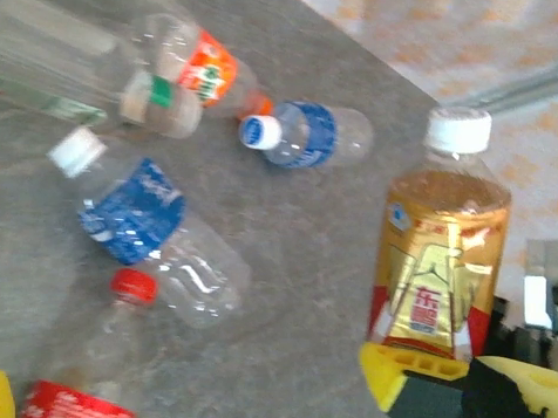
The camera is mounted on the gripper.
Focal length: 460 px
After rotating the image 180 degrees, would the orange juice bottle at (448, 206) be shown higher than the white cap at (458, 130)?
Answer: yes
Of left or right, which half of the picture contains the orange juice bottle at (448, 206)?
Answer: right
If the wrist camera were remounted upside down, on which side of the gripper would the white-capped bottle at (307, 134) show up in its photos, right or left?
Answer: left
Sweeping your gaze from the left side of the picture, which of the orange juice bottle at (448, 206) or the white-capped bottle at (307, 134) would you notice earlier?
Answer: the white-capped bottle
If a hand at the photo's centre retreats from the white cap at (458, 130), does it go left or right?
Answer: left
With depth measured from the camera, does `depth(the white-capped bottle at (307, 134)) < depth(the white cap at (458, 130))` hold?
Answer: no
